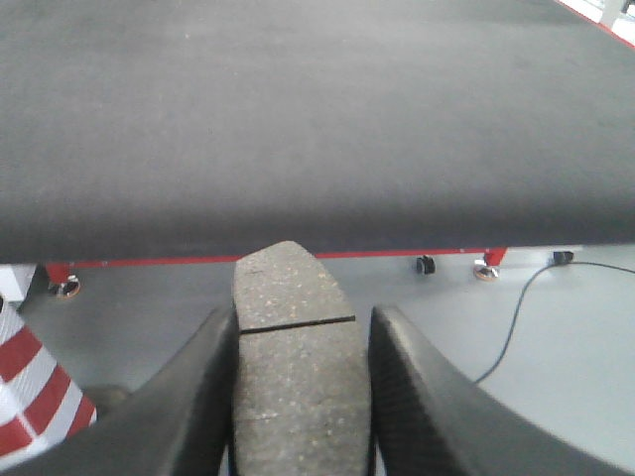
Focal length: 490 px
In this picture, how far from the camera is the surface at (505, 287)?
Approximately 164.7 centimetres.
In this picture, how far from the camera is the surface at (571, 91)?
Approximately 78.3 centimetres.
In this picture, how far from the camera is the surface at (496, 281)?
Approximately 166.3 centimetres.
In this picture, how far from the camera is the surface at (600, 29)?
Approximately 106.5 centimetres.
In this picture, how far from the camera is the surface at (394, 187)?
Approximately 55.8 centimetres.
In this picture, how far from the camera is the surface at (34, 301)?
Approximately 143.7 centimetres.
